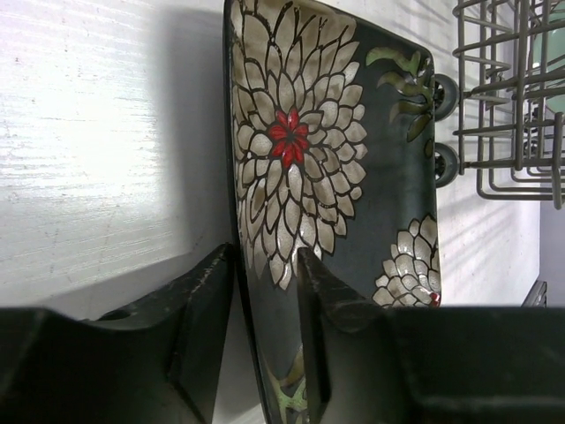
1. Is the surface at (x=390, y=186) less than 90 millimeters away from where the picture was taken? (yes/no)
no
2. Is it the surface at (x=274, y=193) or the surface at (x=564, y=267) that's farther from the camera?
the surface at (x=564, y=267)
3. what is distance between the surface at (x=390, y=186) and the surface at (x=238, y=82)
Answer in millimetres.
121 millimeters
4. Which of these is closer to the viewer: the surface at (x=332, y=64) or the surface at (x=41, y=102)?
the surface at (x=41, y=102)
